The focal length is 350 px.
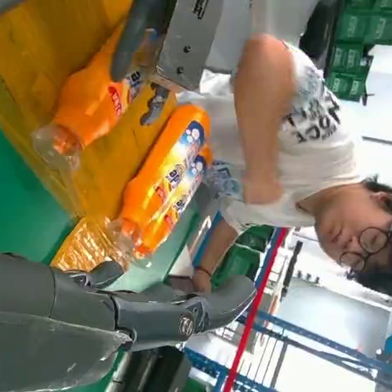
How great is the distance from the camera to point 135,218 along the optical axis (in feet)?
1.94

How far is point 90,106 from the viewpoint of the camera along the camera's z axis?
390mm

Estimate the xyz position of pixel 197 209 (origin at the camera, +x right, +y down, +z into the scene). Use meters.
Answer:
(0.001, 0.036, 0.957)

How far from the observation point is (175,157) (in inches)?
25.54

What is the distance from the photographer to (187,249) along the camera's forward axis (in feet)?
3.21

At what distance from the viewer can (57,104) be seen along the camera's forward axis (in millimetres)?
402

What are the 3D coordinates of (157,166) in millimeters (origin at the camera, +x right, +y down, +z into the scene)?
(-69, -51, 622)

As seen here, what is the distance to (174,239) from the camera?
870 mm

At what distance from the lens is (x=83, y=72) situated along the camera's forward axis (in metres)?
0.39

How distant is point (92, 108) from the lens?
1.284 ft

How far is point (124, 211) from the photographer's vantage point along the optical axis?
0.59 meters

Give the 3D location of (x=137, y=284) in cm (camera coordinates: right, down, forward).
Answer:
(-12.7, 19.1, 74.9)
